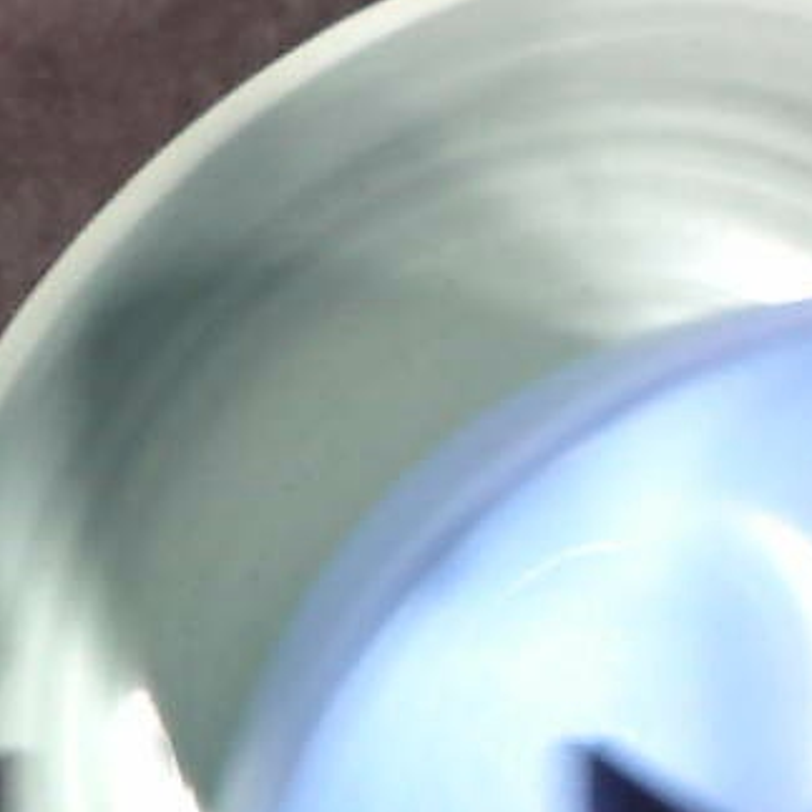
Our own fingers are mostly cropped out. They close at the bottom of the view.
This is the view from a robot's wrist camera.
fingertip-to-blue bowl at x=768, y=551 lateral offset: right: 6.6 centimetres
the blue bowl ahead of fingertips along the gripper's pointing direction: 4.5 centimetres
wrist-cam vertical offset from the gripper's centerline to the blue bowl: up: 0.7 centimetres
